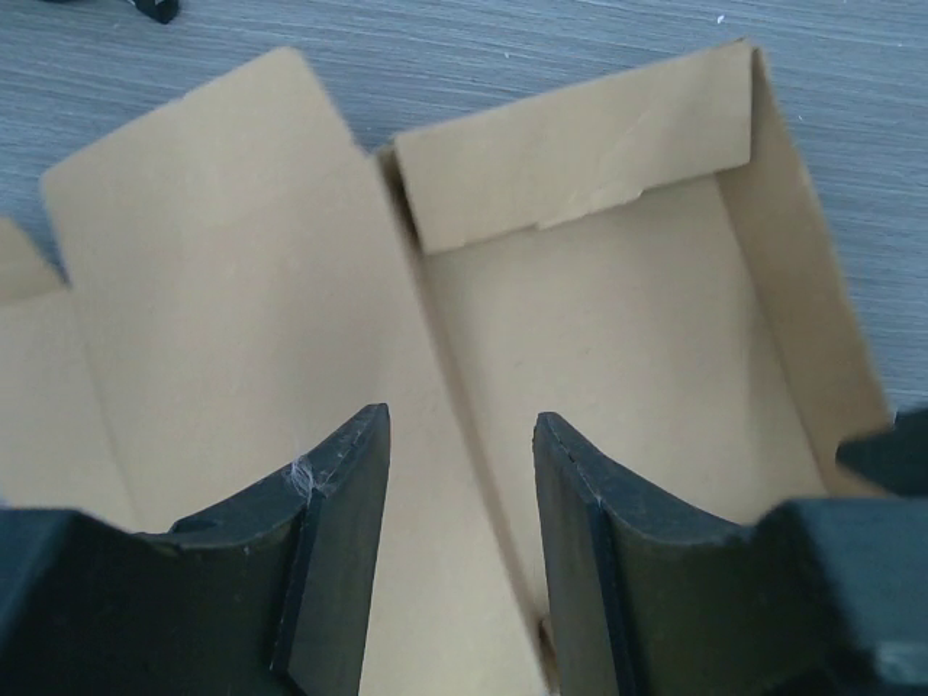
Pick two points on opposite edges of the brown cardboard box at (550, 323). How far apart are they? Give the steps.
Real size ≈ 35.3 cm
Endpoints: (119, 469), (827, 231)
Size in the image = √((827 - 119)² + (469 - 231)²) = 747 px
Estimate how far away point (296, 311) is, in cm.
25.4
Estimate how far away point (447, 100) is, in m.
0.321
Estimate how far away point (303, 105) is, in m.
0.250
